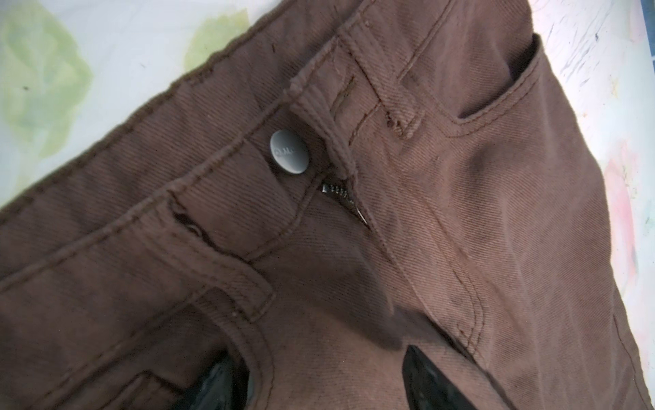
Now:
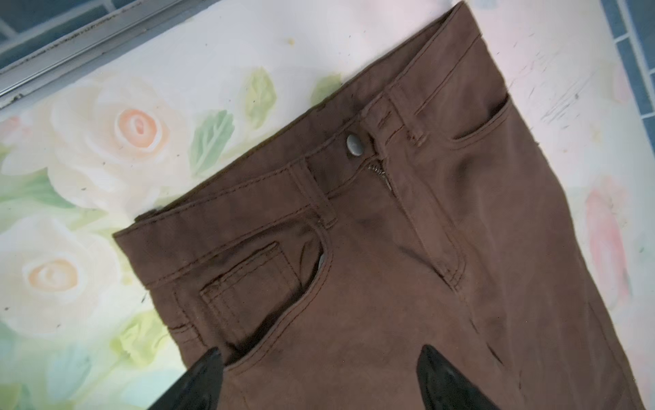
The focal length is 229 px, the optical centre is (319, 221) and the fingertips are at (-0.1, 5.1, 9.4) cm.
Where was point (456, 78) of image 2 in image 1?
[462, 7]
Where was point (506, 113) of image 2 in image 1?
[538, 68]
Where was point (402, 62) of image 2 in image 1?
out of view
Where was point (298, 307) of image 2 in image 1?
out of view
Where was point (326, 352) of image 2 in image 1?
out of view
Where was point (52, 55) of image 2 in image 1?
out of view
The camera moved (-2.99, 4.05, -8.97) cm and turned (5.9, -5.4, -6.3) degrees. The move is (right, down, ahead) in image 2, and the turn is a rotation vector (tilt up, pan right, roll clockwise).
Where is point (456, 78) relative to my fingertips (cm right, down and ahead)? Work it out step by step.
Same point in image 1: (462, 7)
Lens distortion: small
With the camera's turn undone = (462, 7) rotated by (-5.9, 5.4, 6.3) degrees = (502, 52)
Shift in x = 502 − 456 = 46 px
Pixels from centre = 502 − 319 = 183 px
Depth = (focal length × move right − pixels from centre × move ahead) ÷ shift = (229 × (-2.99) − 183 × (-8.97)) ÷ 46 = (-684.71 − (-1641.51)) ÷ 46 = 956.8 ÷ 46 = 20.8 cm
Right of the camera ≈ 12.5 cm
Down from the camera ≈ -12.2 cm
Offset = (right, down, depth) − fingertips = (12.5, -12.2, 20.8) − (-0.1, 5.1, 9.4) = (12.6, -17.3, 11.4) cm
Is that point where the fingertips would close? no
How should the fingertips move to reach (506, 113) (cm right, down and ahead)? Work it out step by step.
Same point in image 1: (538, 68)
Lens distortion: small
With the camera's turn undone = (538, 68) rotated by (-5.9, 5.4, 6.3) degrees = (584, 113)
Shift in x = 584 − 506 = 78 px
Pixels from centre = 584 − 319 = 265 px
Depth = (focal length × move right − pixels from centre × move ahead) ÷ shift = (229 × (-2.99) − 265 × (-8.97)) ÷ 78 = (-684.71 − (-2377.05)) ÷ 78 = 1692.34 ÷ 78 = 21.7 cm
Right of the camera ≈ 17.7 cm
Down from the camera ≈ -9.7 cm
Offset = (right, down, depth) − fingertips = (17.7, -9.7, 21.7) − (-0.1, 5.1, 9.4) = (17.8, -14.8, 12.3) cm
Is that point where the fingertips would close? no
